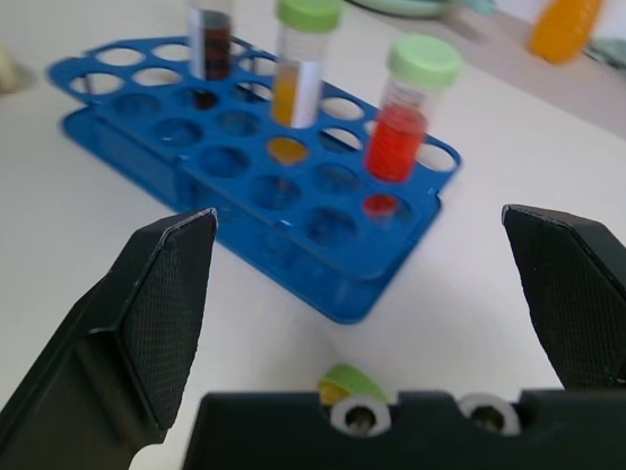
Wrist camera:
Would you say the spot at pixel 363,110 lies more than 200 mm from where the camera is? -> yes
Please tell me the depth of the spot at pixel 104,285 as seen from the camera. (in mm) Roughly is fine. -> roughly 69 mm
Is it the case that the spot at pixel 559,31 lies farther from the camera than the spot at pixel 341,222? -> yes
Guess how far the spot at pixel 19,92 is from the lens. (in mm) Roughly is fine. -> roughly 333 mm
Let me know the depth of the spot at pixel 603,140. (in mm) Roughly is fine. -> roughly 440 mm
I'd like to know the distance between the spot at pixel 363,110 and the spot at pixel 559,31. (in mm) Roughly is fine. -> roughly 344 mm
